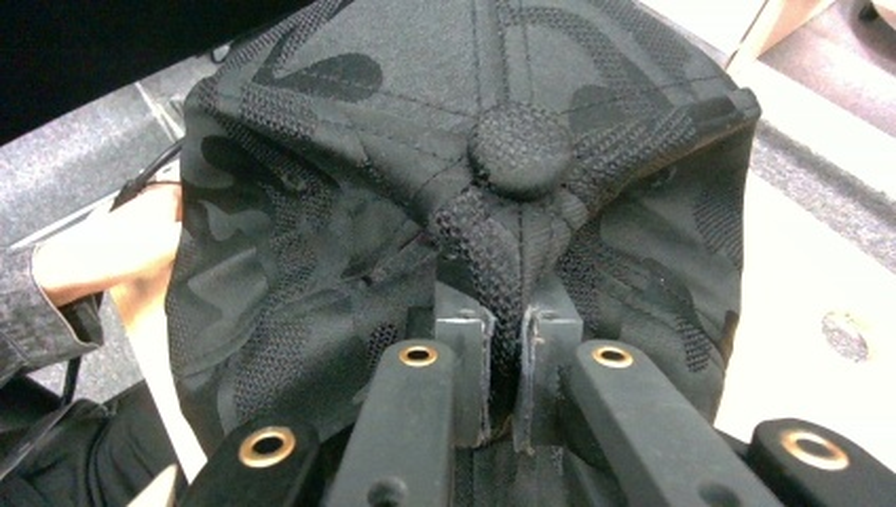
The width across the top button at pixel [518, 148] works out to 1.7 centimetres.
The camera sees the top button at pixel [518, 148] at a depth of 8.2 centimetres.
